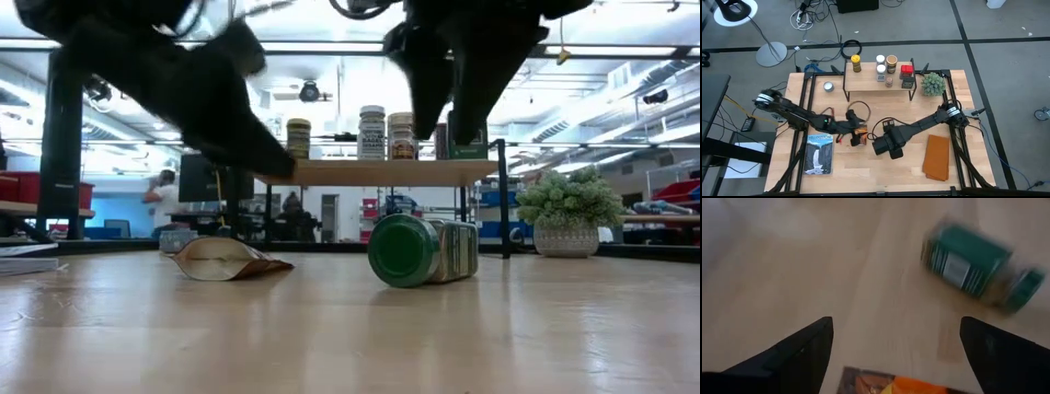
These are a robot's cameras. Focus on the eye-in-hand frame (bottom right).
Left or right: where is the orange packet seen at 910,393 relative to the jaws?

Right.

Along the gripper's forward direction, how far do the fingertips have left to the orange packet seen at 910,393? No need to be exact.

~0.03 m.

